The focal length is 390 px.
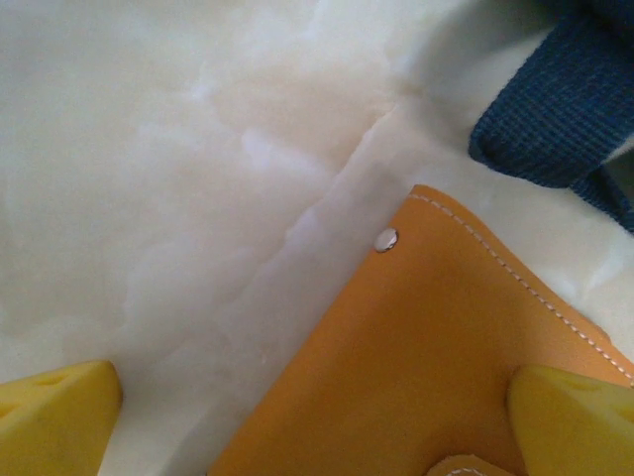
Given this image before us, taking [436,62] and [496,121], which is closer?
[496,121]

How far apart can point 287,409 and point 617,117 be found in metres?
0.090

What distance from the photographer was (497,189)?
0.105m

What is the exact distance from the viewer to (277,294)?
0.325 ft

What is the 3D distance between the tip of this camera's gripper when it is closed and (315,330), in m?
0.012

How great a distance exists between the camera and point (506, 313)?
88mm

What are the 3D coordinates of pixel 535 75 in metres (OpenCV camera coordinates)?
(0.046, -0.034, 0.078)

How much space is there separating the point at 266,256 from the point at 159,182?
0.032m

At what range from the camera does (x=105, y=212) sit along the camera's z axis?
95mm

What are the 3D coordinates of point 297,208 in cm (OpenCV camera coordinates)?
(-0.3, -0.8, 10.0)

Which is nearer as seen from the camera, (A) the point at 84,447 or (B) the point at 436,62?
(A) the point at 84,447

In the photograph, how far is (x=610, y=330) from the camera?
0.356ft

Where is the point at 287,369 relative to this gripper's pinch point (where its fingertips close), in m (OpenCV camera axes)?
(-0.006, -0.003, 0.002)

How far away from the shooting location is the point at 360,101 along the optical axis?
101 millimetres

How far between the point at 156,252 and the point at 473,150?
0.079 metres

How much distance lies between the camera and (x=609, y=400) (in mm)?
72

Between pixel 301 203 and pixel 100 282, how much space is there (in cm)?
5.3

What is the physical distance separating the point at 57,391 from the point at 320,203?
0.069 m

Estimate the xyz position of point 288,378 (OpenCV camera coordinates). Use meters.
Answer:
(-0.005, 0.032, 0.092)

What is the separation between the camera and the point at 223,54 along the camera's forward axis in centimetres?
9.8

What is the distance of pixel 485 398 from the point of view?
90 millimetres

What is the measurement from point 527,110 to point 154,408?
10.9cm

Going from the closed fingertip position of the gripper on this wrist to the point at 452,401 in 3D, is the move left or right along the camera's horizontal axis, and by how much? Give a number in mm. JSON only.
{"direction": "right", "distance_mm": 32}
